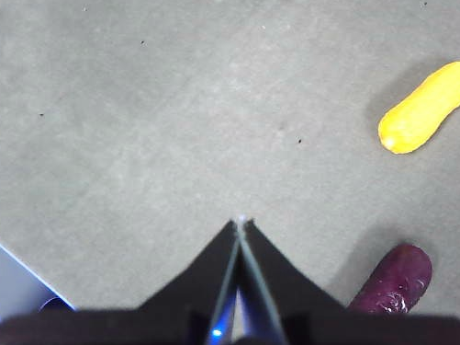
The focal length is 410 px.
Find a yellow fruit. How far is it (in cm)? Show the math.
Location: (412, 120)
Edge pixels: (414, 91), (443, 120)
Size in the image = sqrt((443 - 414)**2 + (120 - 91)**2) = 41 px
True size ~ 3.9 cm
Depth = focal length * true size / size in the image = 410 * 3.9 / 41 = 39.0 cm
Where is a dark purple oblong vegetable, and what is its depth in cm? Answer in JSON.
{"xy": [399, 279], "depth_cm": 34.2}
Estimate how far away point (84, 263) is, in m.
0.388
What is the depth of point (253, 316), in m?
0.101
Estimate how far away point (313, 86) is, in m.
0.458
